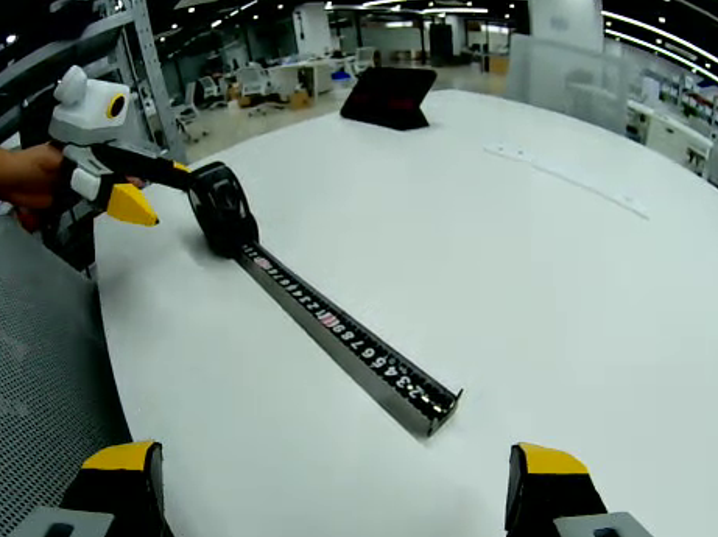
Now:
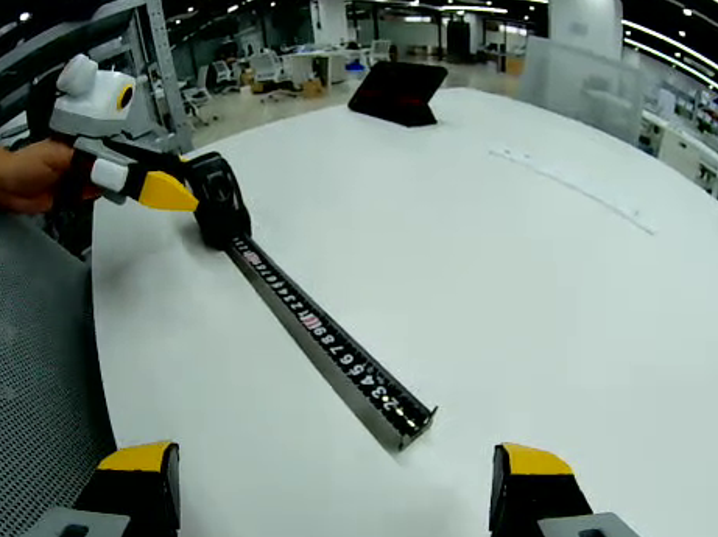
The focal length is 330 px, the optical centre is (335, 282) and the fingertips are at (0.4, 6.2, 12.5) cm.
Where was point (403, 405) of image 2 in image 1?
[428, 392]
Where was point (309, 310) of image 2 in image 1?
[325, 309]
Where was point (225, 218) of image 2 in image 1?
[231, 227]
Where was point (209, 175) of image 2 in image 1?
[215, 184]
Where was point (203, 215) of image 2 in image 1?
[208, 224]
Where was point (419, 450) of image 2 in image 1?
[445, 435]
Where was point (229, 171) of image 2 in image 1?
[235, 180]
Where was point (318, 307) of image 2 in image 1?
[335, 306]
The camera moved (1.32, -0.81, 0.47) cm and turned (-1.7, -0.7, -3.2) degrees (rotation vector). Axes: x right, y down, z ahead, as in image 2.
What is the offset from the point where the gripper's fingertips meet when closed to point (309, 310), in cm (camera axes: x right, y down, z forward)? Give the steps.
Match in image 1: (325, 309)
Lens distortion: small
Without the rotation = (325, 309) rotated by (1.7, 0.7, 3.2) degrees = (328, 299)
Parallax in x = 328 - 309 = 19 px
Pixels from centre = 328 - 335 = -7 px
Depth = (focal length * move right - pixels from centre * move ahead) / parallax = (330 * 1.32 - (-7) * 0.47) / 19 = (435.6 - (-3.29)) / 19 = 438.89 / 19 = 23.1 cm
Right of the camera = (x - centre x) * depth / focal length = (309 - 335) * 23.1 / 330 = -1.8 cm
Down from the camera = (y - centre y) * depth / focal length = (310 - 282) * 23.1 / 330 = 2.0 cm
From the fingertips = (right, down, depth) - fingertips = (-1.8, 2.0, 23.1) - (0.4, 6.2, 12.5) = (-2.2, -4.2, 10.6) cm
Between the fingers? no
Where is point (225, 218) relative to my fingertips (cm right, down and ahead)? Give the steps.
Match in image 1: (231, 227)
Lens distortion: too large to triangulate
Depth by eye: about 30.2 cm
Right of the camera: about -10.7 cm
Down from the camera: about -6.2 cm
From the fingertips = (right, down, depth) - fingertips = (-10.7, -6.2, 30.2) - (0.4, 6.2, 12.5) = (-11.1, -12.4, 17.7) cm
Between the fingers? no
